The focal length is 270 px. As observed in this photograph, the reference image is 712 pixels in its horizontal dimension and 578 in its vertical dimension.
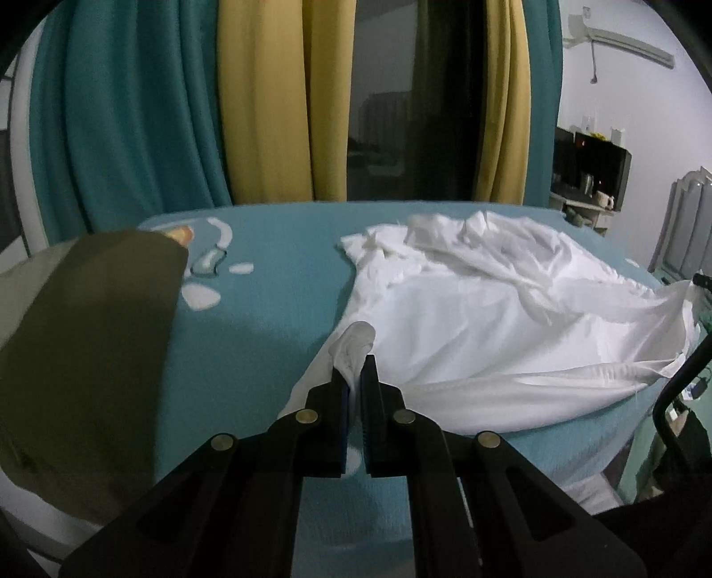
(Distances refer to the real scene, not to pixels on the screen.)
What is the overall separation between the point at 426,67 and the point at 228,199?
1.105 metres

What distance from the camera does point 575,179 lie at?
1.219 meters

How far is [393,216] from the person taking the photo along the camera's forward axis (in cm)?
51.2

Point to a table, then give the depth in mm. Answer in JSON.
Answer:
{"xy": [275, 285], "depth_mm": 302}

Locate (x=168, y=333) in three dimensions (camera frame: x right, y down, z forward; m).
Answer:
(-0.178, 0.039, 0.218)

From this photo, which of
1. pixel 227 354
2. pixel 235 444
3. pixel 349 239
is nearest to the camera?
pixel 235 444

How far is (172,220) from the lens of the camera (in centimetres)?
49.0

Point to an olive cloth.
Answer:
(88,355)

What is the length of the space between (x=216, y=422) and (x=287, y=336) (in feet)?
0.327

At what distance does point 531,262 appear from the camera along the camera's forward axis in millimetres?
311

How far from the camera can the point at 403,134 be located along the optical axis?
114.1cm

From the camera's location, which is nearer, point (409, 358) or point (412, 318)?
point (409, 358)

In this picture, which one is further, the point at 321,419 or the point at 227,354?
the point at 227,354

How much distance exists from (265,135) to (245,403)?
562mm

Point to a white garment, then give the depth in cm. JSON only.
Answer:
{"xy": [488, 321], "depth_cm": 25.2}

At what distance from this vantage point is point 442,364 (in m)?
0.209

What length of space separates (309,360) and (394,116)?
1251mm

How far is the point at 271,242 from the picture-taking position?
0.394 meters

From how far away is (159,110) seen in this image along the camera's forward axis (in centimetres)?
37.0

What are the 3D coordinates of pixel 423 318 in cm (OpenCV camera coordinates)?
(6.6, 2.5, 25.6)
